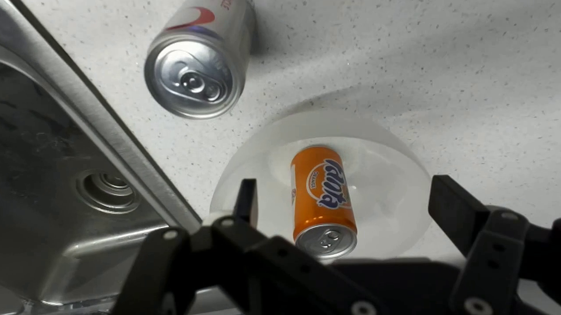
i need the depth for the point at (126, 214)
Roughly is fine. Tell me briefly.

The estimated depth of the point at (126, 214) from the camera is 62cm.

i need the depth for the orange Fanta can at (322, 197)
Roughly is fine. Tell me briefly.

The estimated depth of the orange Fanta can at (322, 197) from the camera is 28cm.

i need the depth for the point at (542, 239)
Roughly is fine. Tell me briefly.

The estimated depth of the point at (542, 239) from the camera is 11cm.

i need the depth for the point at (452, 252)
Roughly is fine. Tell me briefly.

The estimated depth of the point at (452, 252) from the camera is 48cm.

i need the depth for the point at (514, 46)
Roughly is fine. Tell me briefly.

The estimated depth of the point at (514, 46) from the camera is 27cm.

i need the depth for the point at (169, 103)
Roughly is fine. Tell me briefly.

The estimated depth of the point at (169, 103) from the camera is 19cm.

